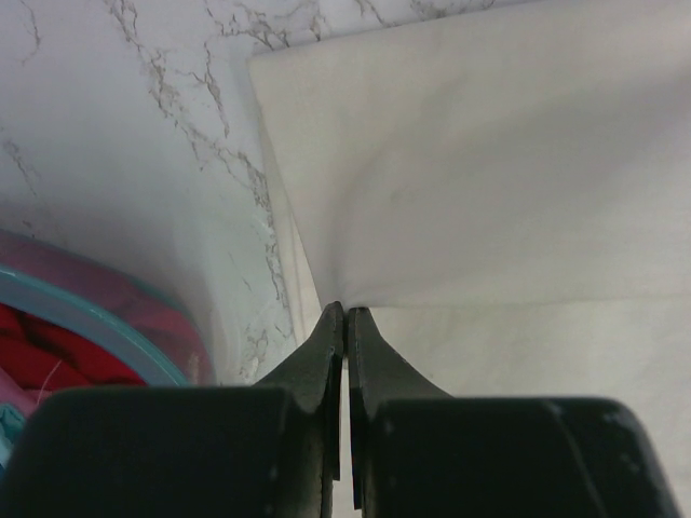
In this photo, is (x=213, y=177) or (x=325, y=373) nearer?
(x=325, y=373)

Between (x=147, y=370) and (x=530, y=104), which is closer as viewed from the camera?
(x=147, y=370)

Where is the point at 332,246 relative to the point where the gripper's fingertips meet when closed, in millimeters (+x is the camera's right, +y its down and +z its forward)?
(-7, -25, 46)

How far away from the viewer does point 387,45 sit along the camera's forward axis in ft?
0.560

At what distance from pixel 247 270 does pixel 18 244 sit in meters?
0.107

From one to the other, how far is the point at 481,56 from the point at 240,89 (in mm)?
101

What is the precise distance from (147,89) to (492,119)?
0.490 feet

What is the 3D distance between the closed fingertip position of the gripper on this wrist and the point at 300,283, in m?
0.063

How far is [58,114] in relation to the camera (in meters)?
0.188

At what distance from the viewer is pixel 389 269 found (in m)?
0.195

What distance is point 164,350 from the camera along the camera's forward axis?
183 mm

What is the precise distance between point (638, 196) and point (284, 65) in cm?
16.3

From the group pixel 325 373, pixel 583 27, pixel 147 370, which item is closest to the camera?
pixel 325 373

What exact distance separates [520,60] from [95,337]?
0.184 metres

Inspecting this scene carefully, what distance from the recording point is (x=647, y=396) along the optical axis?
8.55 inches

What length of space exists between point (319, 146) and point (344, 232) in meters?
0.040

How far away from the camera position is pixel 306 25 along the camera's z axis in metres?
0.171

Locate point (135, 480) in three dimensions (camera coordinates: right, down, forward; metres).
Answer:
(-0.015, 0.016, 0.030)

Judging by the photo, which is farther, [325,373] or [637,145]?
[637,145]

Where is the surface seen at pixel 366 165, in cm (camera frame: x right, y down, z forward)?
(0.7, -4.2, 18.7)

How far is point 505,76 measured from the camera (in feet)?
0.559

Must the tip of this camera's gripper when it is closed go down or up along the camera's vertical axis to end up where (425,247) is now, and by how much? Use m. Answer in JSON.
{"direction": "up", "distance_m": 0.024}

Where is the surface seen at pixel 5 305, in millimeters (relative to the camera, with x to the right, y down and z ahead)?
(-143, 19, 174)

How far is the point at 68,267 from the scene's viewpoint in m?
0.189

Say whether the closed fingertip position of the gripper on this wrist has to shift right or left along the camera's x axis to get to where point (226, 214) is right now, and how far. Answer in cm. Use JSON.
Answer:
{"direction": "left", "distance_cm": 5.7}

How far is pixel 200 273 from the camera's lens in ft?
0.686

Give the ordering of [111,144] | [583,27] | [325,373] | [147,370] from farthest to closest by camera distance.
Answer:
[111,144] > [583,27] > [147,370] > [325,373]
